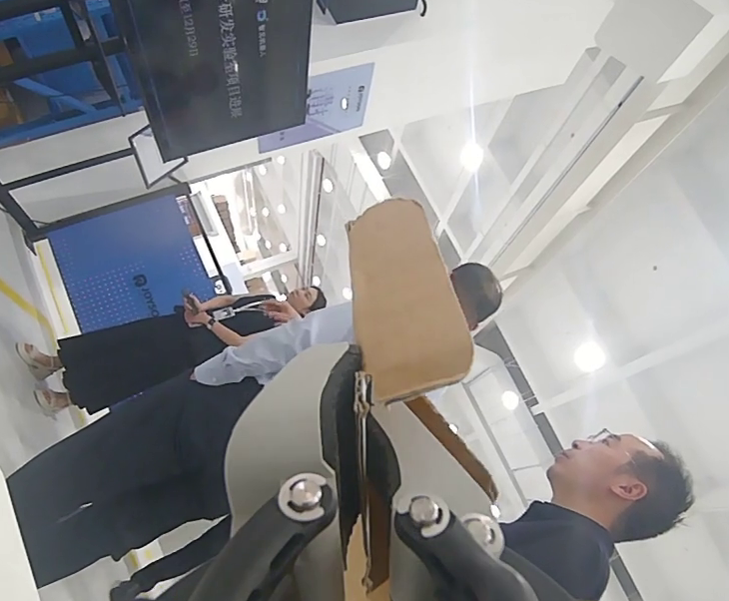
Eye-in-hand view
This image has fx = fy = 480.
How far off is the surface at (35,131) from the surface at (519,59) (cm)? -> Approx. 350 cm.
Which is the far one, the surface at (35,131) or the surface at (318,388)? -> The surface at (35,131).
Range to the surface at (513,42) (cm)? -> Approx. 398 cm.
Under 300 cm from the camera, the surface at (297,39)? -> Yes.
